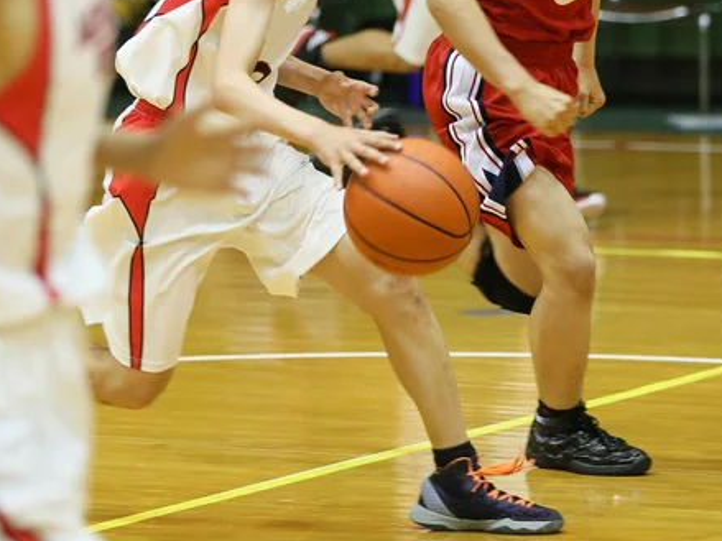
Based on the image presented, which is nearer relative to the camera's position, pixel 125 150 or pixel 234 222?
pixel 125 150

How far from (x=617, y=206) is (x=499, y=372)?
6.69 meters

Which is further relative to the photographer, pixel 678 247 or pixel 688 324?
pixel 678 247

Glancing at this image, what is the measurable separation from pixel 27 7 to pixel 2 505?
1.90ft

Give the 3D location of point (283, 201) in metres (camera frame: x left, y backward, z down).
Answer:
(0.17, -7.94, -0.16)

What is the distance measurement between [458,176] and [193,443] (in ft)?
7.58

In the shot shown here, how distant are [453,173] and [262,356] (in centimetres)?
433

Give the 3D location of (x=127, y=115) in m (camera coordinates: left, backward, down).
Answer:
(0.54, -8.09, -0.36)

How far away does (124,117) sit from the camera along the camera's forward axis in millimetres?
8107

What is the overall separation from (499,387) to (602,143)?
11.5m

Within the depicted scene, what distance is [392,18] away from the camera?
2418 centimetres

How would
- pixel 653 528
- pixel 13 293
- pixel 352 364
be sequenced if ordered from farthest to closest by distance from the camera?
pixel 352 364
pixel 653 528
pixel 13 293

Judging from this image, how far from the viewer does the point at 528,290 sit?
9.19 metres

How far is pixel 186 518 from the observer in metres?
7.99

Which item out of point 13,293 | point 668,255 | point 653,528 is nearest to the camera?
point 13,293

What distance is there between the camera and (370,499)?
27.3 ft

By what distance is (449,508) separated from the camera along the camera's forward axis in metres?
7.78

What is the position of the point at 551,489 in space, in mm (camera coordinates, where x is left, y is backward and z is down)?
(-464, -8567, 532)

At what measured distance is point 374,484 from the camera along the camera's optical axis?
8.57m

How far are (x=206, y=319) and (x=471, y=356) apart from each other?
5.02 feet

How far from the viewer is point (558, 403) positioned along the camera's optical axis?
29.2ft

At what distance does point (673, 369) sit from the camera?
11.0 metres

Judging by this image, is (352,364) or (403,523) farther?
(352,364)
